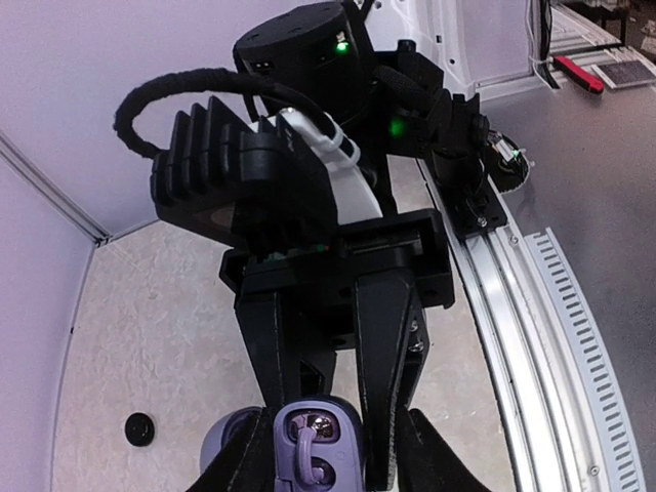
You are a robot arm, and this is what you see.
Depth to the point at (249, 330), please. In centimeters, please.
13.5
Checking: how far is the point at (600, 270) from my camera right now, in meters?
0.336
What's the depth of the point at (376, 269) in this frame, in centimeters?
12.8
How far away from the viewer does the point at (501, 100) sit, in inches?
21.1
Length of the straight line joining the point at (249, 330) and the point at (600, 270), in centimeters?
39.7
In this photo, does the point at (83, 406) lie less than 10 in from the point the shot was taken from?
Nope
